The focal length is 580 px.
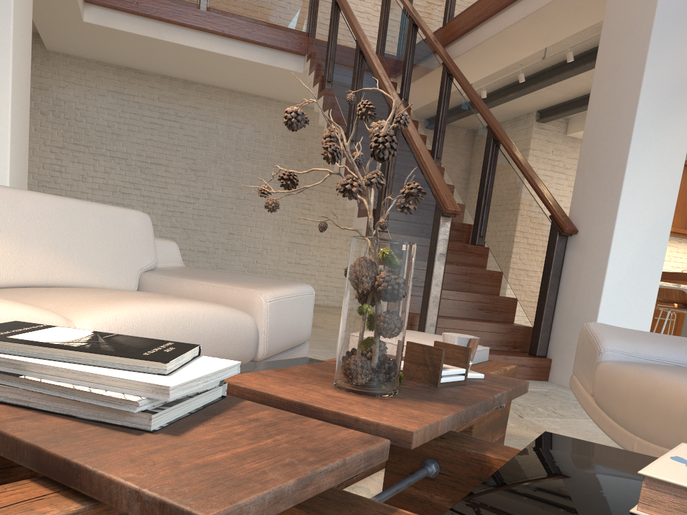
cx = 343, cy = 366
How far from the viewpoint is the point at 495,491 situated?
2.50 feet

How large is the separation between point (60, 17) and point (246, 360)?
6042 mm

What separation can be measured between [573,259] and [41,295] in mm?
3294

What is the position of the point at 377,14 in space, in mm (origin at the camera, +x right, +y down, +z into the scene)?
(498, -5177, 8596)

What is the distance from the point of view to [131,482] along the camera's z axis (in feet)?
1.79

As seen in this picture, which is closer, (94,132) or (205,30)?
(205,30)

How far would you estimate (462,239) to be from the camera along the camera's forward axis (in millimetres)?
5047

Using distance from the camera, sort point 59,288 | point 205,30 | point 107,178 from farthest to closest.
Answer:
point 107,178, point 205,30, point 59,288

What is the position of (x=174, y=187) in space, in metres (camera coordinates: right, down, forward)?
(-2.36, -2.50, 8.16)

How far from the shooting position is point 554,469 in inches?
34.9

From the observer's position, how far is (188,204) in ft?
27.1

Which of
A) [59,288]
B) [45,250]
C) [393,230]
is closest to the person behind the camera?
[59,288]

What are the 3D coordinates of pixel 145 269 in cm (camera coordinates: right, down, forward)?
(-88, -43, 260)

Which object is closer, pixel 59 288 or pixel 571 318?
pixel 59 288

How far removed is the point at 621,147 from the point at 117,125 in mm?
6585

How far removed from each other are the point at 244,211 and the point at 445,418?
26.5 feet

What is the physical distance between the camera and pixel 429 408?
39.8 inches

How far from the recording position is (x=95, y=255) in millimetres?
2382

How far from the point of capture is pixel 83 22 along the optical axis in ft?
20.6

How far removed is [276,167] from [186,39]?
225cm

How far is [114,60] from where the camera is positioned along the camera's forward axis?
7.45 meters

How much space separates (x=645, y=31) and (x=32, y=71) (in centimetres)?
712
